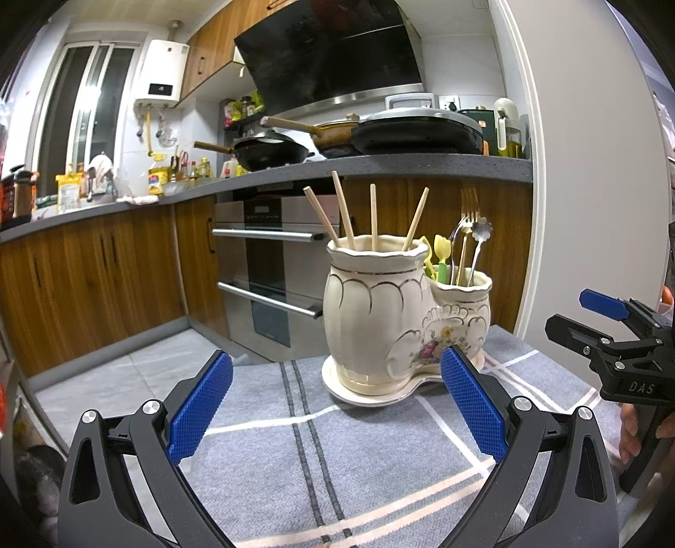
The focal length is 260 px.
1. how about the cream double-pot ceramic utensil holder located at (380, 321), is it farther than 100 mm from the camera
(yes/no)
Yes.
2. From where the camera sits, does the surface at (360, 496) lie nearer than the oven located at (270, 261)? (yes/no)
Yes.
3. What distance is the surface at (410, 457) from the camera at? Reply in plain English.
The surface at (410, 457) lies at roughly 169 mm from the camera.
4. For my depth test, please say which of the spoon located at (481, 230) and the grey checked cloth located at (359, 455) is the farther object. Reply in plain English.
Of the two, the spoon located at (481, 230) and the grey checked cloth located at (359, 455), the farther is the spoon.
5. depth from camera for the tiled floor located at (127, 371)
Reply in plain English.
The tiled floor located at (127, 371) is at a depth of 905 mm.
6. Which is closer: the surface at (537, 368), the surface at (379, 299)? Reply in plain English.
Between the surface at (537, 368) and the surface at (379, 299), the one that comes first in depth is the surface at (379, 299).
